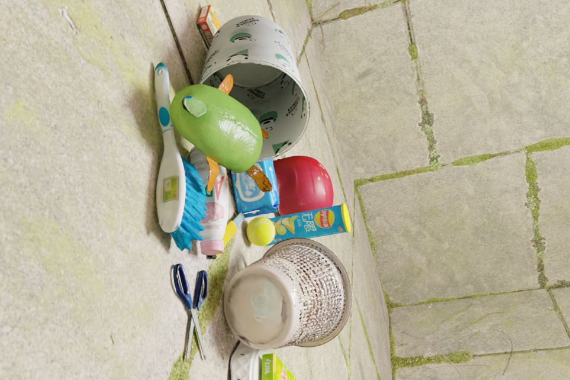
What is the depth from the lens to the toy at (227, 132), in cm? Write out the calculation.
Opposite edges: (207, 85), (262, 190)
Physical size across the line of sight ≈ 20.1 cm
Size in pixels = √((262 - 207)² + (190 - 85)²) = 119 px
Focal length ≈ 540 px
Depth = focal length · physical size / size in pixels = 540 · 20.1 / 119 = 91.2 cm
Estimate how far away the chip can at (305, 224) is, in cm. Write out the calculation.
Opposite edges: (275, 229), (350, 217)
Physical size across the line of sight ≈ 18.5 cm
Size in pixels = √((350 - 275)² + (229 - 217)²) = 76 px
Depth = focal length · physical size / size in pixels = 540 · 18.5 / 76 = 131.4 cm
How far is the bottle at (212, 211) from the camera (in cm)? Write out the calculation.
Opposite edges: (198, 149), (213, 257)
Physical size across the line of sight ≈ 19.5 cm
Size in pixels = √((213 - 198)² + (257 - 149)²) = 109 px
Depth = focal length · physical size / size in pixels = 540 · 19.5 / 109 = 96.6 cm
